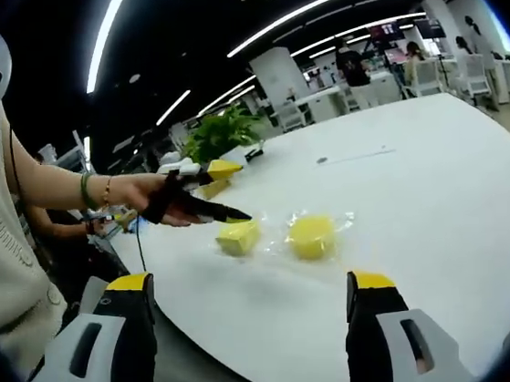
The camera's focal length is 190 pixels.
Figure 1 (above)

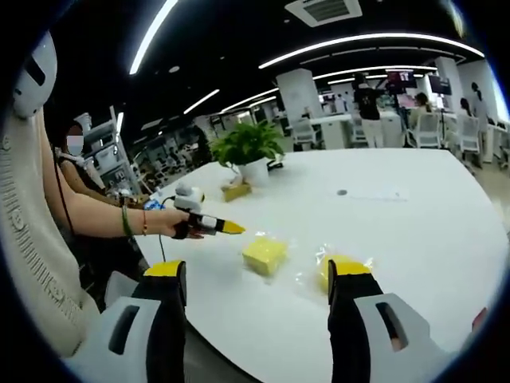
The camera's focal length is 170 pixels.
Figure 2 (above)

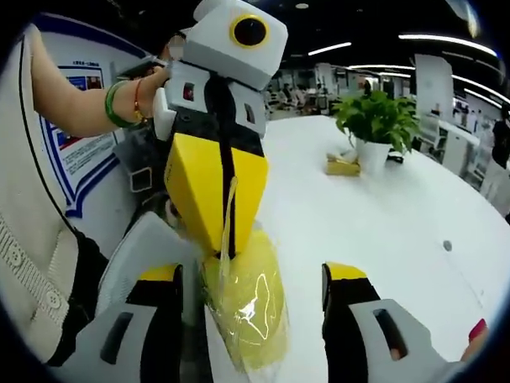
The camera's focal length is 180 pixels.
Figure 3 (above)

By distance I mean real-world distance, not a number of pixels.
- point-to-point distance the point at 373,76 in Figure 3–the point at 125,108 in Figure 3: 5845 mm
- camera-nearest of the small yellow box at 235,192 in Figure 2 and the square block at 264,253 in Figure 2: the square block
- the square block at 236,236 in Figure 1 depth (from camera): 395 mm
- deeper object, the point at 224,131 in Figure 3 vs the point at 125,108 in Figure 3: the point at 125,108 in Figure 3
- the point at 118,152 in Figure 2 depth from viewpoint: 1684 mm
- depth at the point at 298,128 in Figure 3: 1272 mm
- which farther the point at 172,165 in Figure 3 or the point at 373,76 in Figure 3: the point at 373,76 in Figure 3
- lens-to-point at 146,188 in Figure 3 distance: 1722 mm
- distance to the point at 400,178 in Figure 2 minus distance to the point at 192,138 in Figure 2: -4540 mm
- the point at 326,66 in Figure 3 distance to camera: 3974 mm
